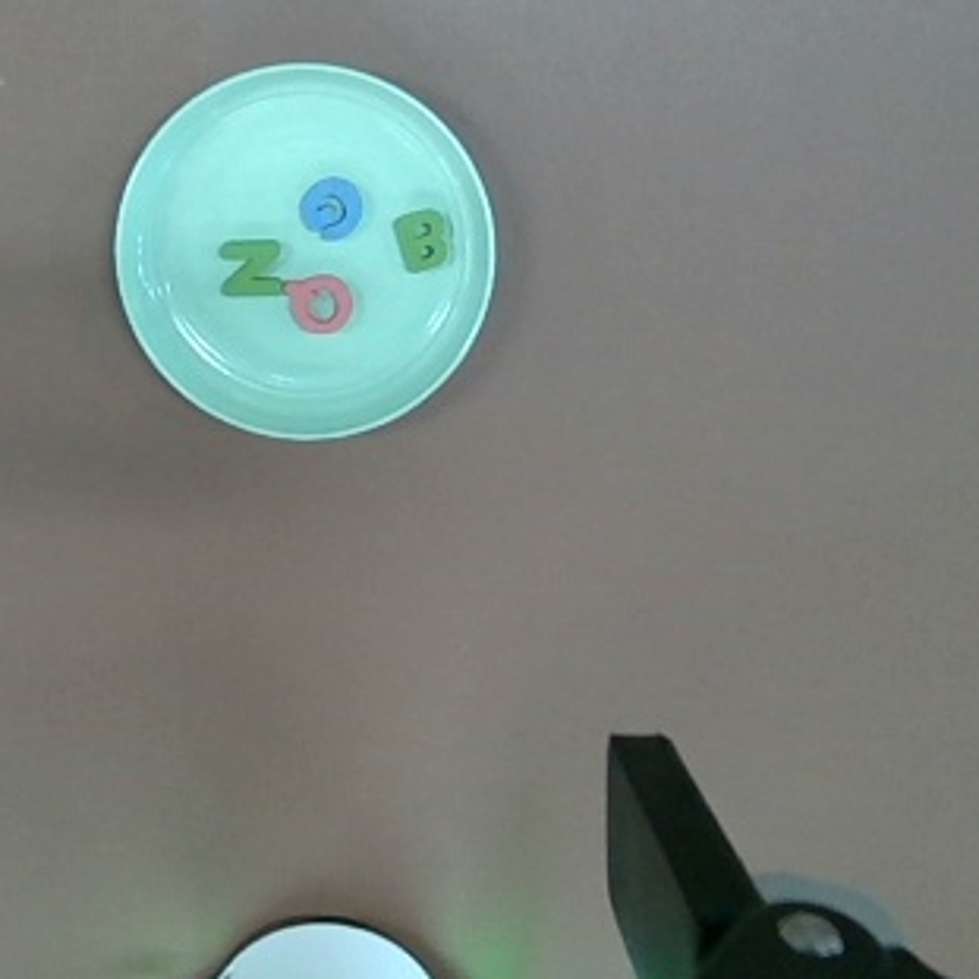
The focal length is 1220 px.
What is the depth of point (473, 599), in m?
0.696
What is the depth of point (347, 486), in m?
0.686
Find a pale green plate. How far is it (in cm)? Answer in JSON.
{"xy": [303, 215], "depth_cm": 65.2}
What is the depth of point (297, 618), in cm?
70.3
